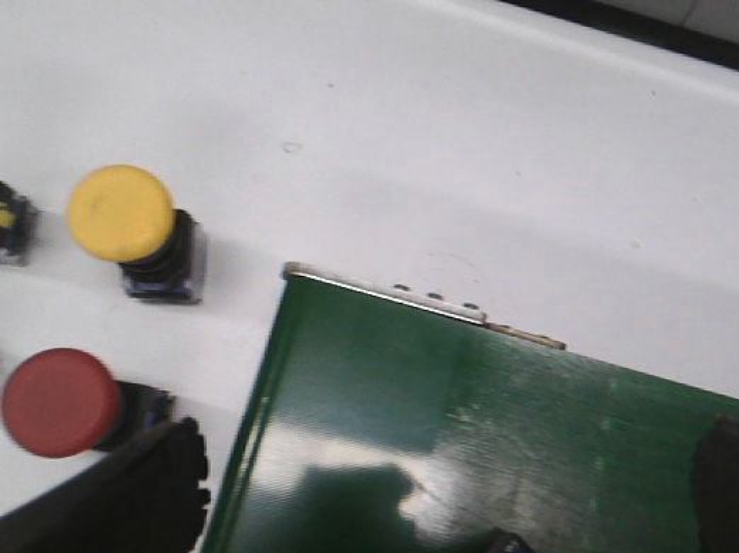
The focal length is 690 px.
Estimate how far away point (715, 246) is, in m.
0.363
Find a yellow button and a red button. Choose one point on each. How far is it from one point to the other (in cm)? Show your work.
Yellow button: pixel (121, 205), depth ≈ 25.7 cm
Red button: pixel (61, 396), depth ≈ 23.8 cm
Difference in the image plane ≈ 6.9 cm
Depth difference = 25.7 - 23.8 = 1.9 cm
Distance = √(difference in the image plane² + depth difference²) = √(6.9² + 1.9²) = 7.2 cm
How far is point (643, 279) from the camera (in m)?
0.353
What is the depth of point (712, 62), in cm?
39.3
